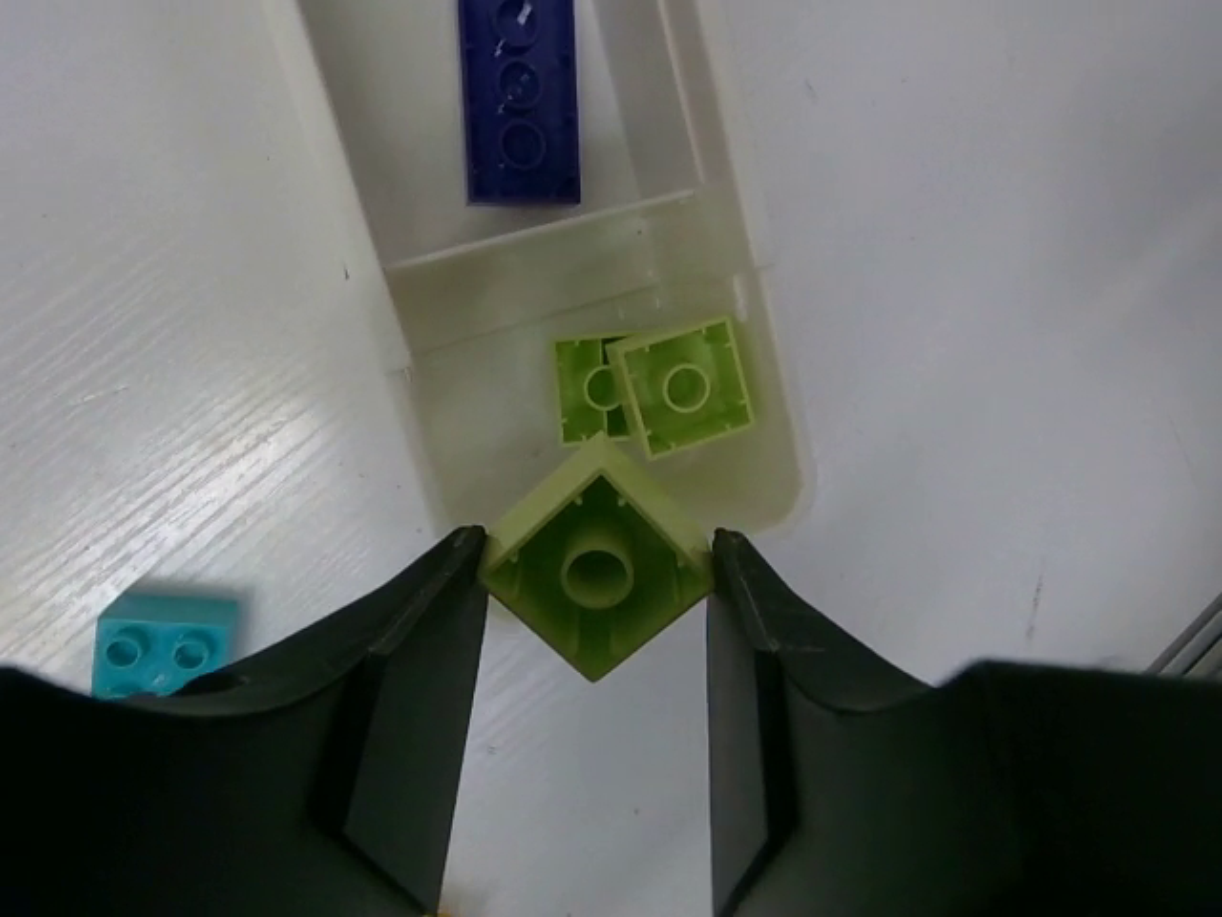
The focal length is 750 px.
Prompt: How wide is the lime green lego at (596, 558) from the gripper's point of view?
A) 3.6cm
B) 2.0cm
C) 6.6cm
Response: A) 3.6cm

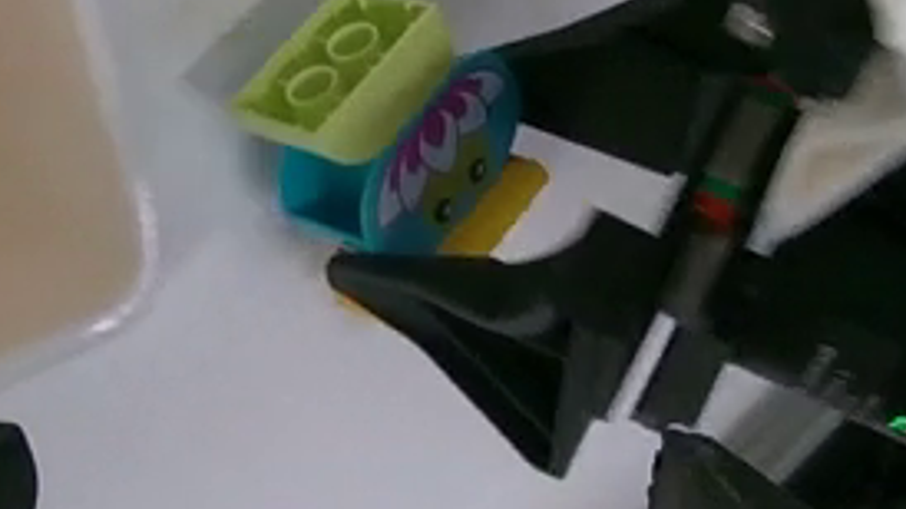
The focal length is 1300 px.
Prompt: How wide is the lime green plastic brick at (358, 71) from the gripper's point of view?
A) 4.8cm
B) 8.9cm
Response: A) 4.8cm

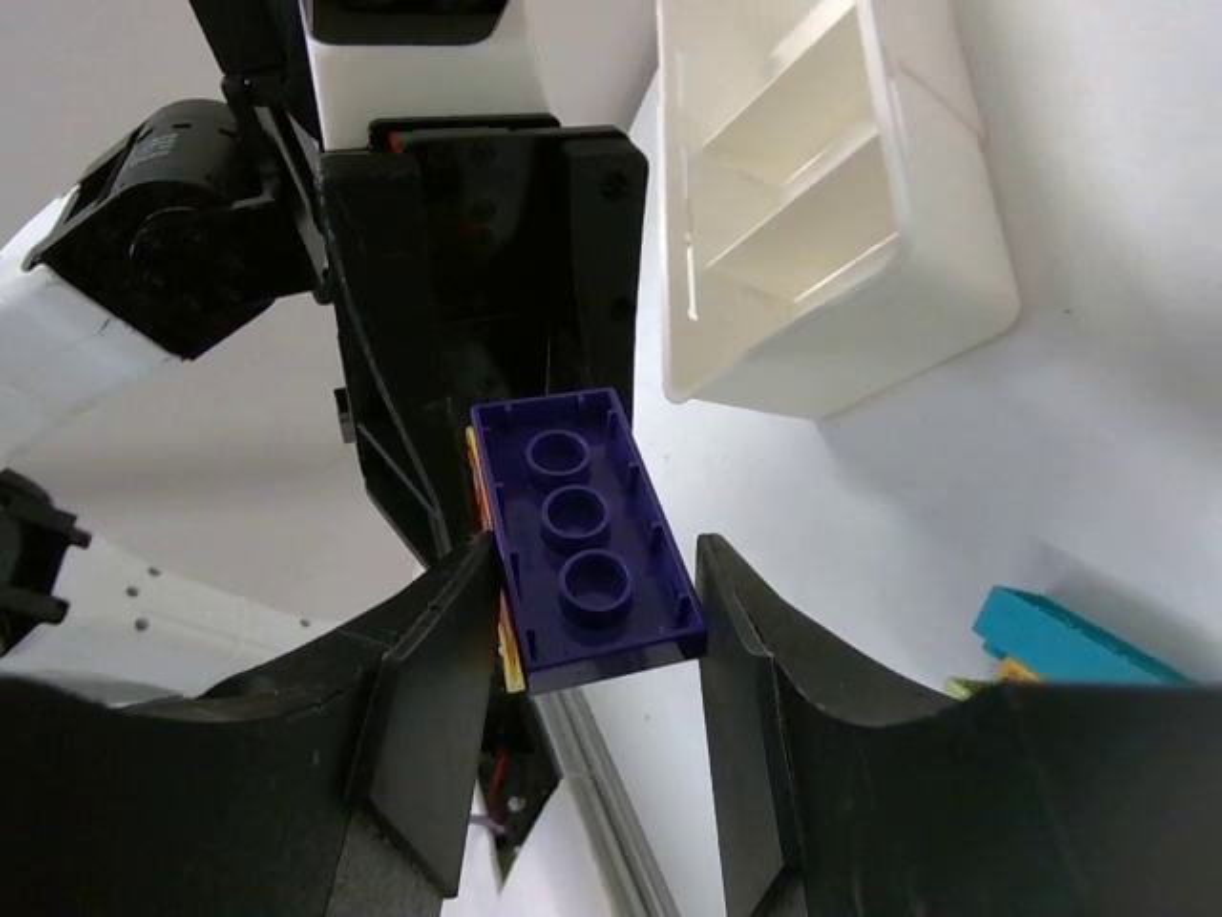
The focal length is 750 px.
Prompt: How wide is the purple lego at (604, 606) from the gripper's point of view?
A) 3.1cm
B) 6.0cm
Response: A) 3.1cm

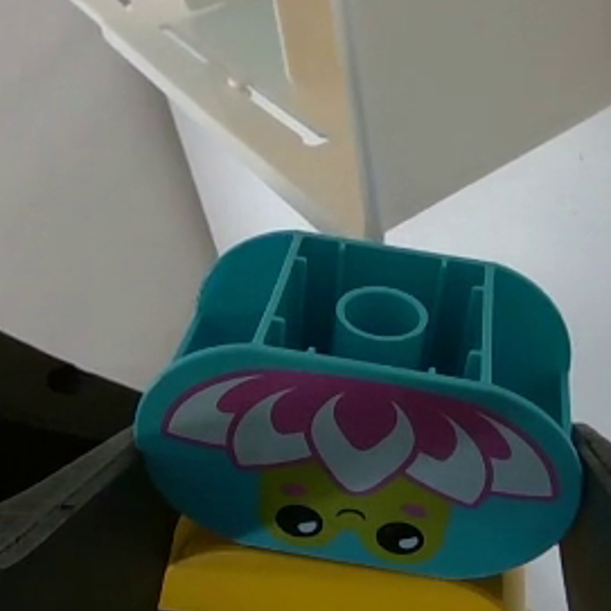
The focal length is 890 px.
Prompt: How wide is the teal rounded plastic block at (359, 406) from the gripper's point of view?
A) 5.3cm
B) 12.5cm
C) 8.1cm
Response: A) 5.3cm

